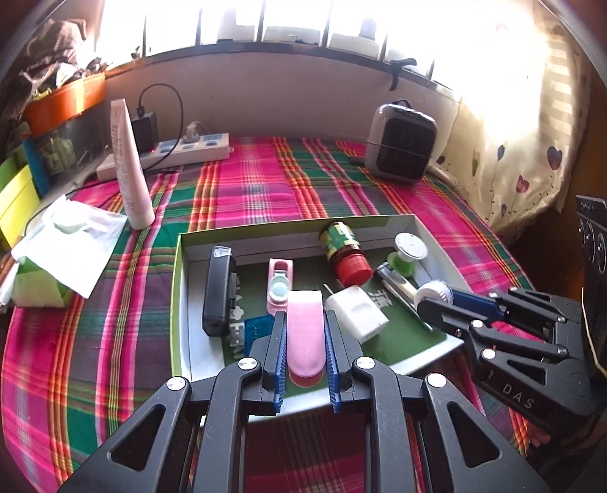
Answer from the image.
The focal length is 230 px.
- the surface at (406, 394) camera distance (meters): 0.064
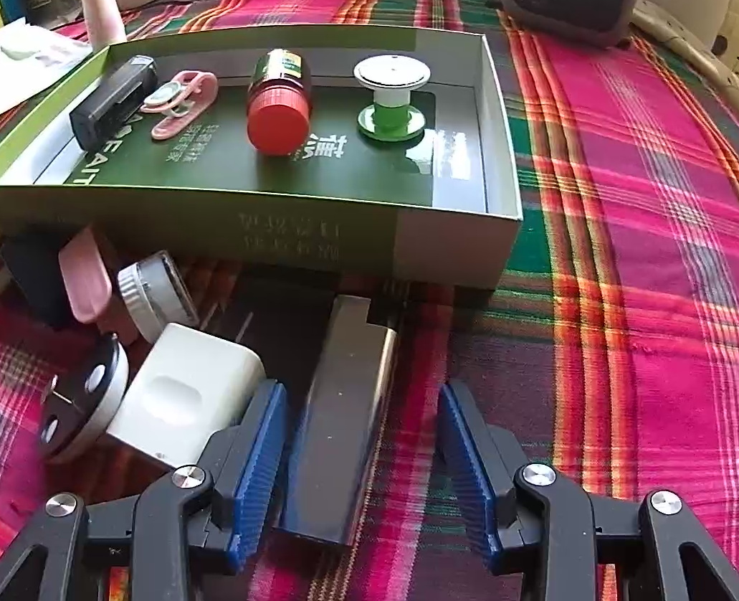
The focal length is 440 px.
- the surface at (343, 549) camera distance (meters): 0.103
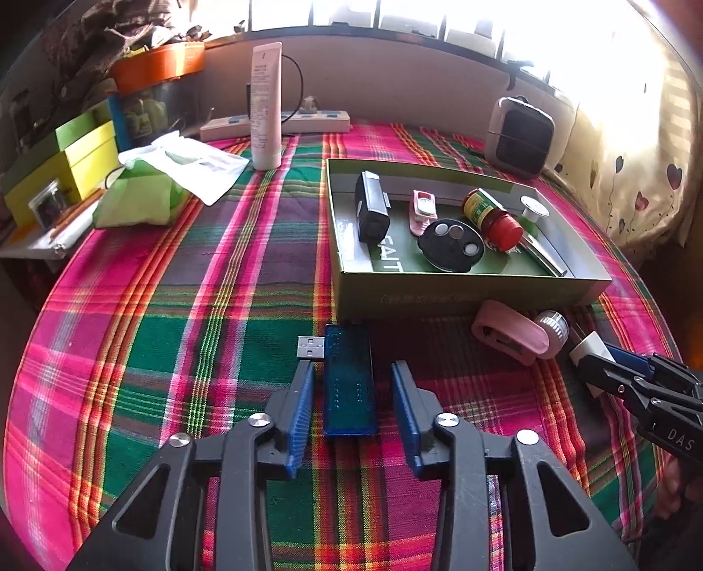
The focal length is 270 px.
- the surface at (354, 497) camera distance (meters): 0.091
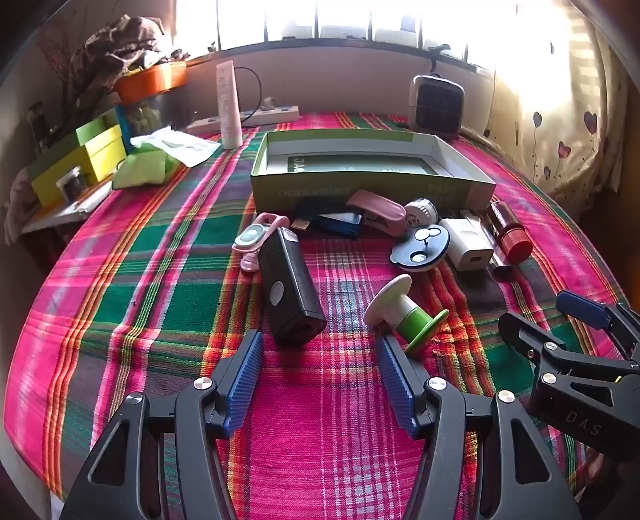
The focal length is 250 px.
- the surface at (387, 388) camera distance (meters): 0.096
